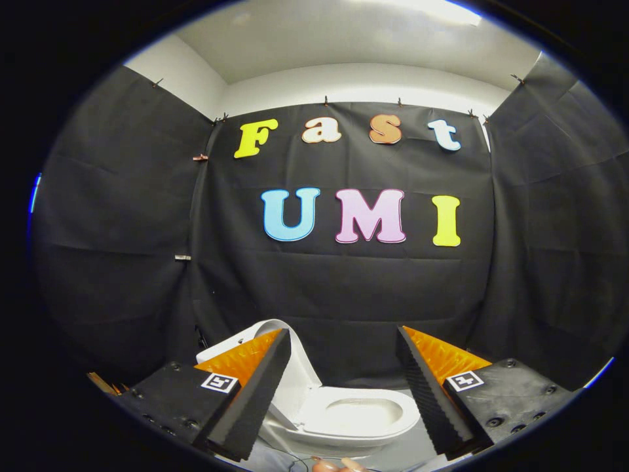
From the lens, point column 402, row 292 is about 89.2 centimeters away.
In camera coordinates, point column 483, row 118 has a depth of 100.7 centimeters.
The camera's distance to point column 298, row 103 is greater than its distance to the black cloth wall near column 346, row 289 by 42.7 centimeters.
